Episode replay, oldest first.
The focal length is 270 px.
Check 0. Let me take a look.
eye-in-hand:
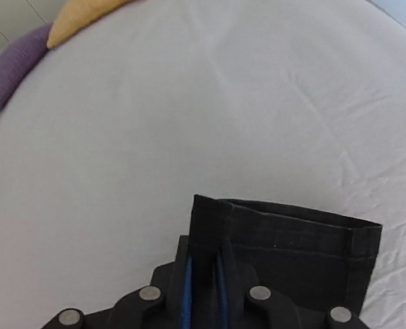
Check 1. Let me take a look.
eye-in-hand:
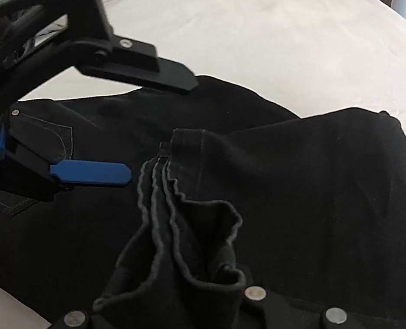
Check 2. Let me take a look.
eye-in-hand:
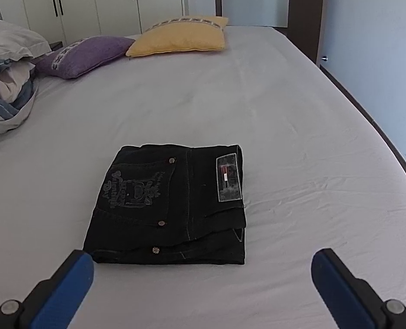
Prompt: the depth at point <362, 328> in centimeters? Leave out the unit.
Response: 6.5

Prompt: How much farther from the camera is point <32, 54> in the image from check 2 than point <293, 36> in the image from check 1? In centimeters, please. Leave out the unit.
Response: 45.3

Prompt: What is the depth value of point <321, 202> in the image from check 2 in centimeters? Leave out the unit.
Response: 39.5

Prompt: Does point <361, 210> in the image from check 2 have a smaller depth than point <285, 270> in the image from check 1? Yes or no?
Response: no

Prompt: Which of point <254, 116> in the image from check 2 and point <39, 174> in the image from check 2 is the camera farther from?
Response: point <254, 116> in the image from check 2

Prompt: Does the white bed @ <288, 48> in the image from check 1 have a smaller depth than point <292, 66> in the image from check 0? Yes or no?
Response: no

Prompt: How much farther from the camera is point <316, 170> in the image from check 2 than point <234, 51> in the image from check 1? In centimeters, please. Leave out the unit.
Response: 7.9

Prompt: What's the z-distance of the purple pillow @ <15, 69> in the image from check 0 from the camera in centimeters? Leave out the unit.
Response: 64.2

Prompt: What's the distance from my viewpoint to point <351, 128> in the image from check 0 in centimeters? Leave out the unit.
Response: 24.5

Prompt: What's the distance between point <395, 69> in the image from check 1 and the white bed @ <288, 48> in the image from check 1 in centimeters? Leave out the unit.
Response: 18.9

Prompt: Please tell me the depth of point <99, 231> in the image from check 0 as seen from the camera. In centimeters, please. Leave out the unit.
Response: 30.7

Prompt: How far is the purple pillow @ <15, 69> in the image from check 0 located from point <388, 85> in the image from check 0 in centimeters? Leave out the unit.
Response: 92.0

